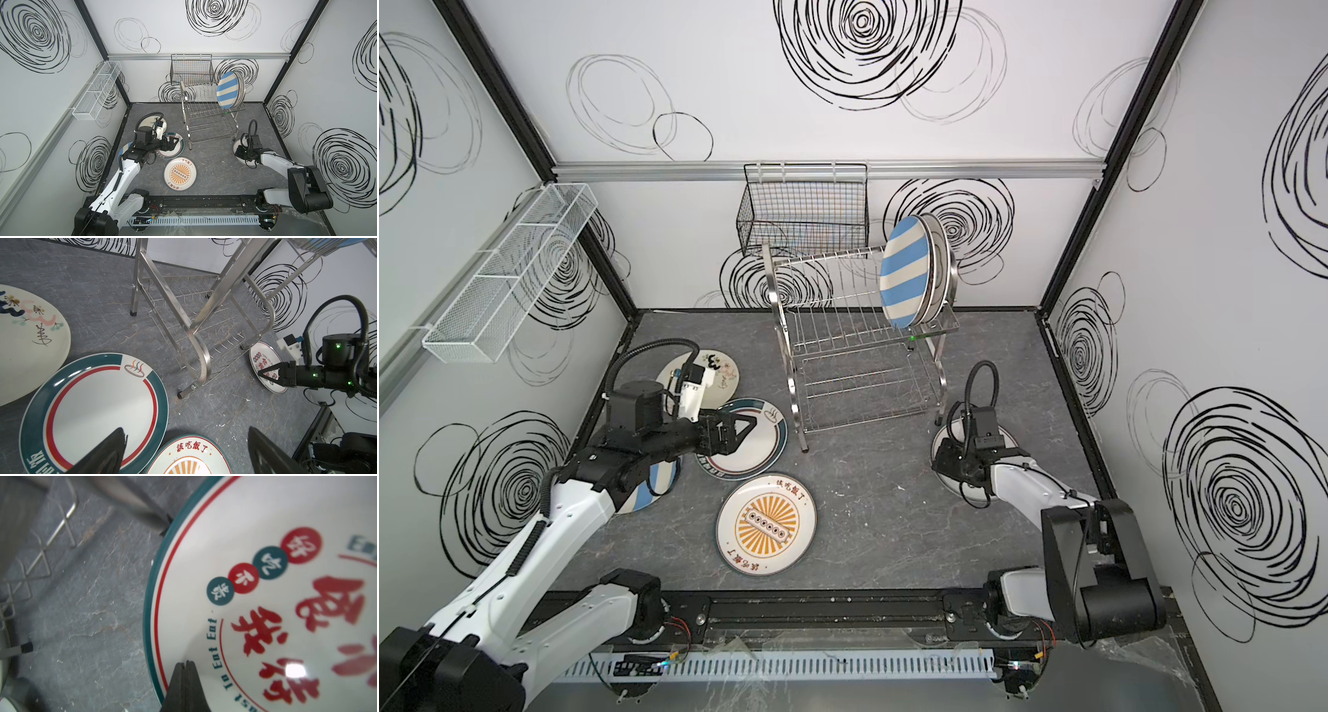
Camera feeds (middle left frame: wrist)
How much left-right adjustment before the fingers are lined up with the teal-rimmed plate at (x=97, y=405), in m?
0.154 meters to the left
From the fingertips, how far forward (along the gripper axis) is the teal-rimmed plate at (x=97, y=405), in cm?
11.2 centimeters
